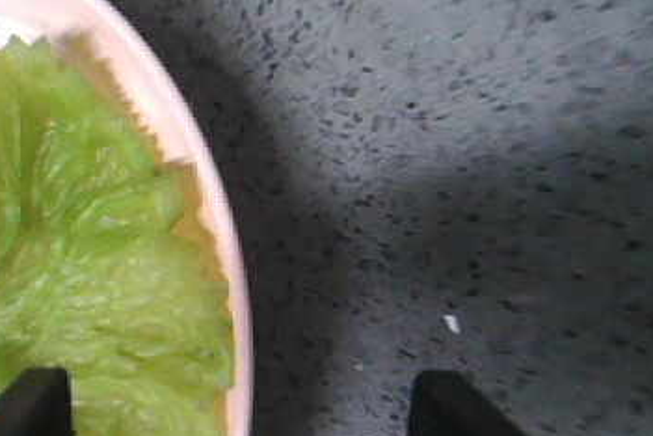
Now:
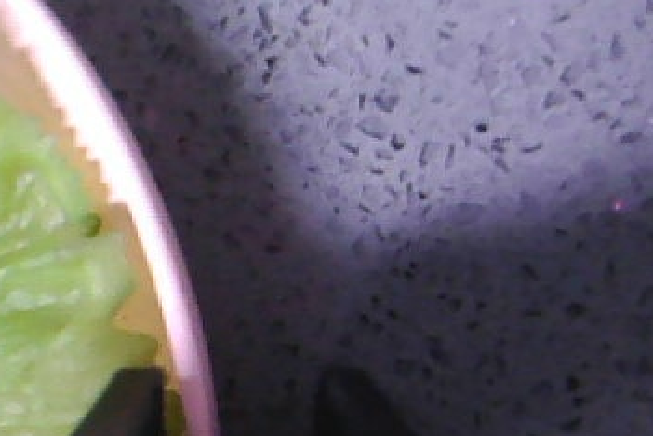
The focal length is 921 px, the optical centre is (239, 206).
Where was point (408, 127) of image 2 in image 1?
[364, 107]
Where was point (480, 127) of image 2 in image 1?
[410, 105]
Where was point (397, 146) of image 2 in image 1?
[357, 119]
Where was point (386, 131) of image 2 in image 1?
[350, 110]
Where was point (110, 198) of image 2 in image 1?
[164, 159]
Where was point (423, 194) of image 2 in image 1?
[375, 149]
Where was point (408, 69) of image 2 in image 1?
[363, 70]
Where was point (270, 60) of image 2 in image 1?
[272, 66]
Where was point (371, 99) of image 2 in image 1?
[339, 90]
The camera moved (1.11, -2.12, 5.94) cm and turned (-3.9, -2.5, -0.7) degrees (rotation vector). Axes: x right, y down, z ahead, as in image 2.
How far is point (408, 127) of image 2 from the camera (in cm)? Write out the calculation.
Match in image 1: (364, 107)
Lens distortion: small
Corrected for the turn = (364, 107) rotated by (3.9, 2.5, 0.7) degrees = (408, 44)
Shift in y = 44 - 127 = -83 px
Pixels from centre = 44 - 206 = -162 px
Depth = (focal length × move down - pixels from centre × move ahead) / shift = (921 × (-2.12) - (-162) × 5.94) / (-83) = (-1952.52 - (-962.28)) / (-83) = -990.24 / (-83) = 11.9 cm
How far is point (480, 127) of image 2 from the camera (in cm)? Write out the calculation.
Match in image 1: (410, 105)
Lens distortion: small
Corrected for the turn = (410, 105) rotated by (3.9, 2.5, 0.7) degrees = (455, 42)
Shift in y = 42 - 127 = -85 px
Pixels from centre = 42 - 206 = -164 px
Depth = (focal length × move down - pixels from centre × move ahead) / shift = (921 × (-2.12) - (-164) × 5.94) / (-85) = (-1952.52 - (-974.16)) / (-85) = -978.36 / (-85) = 11.5 cm
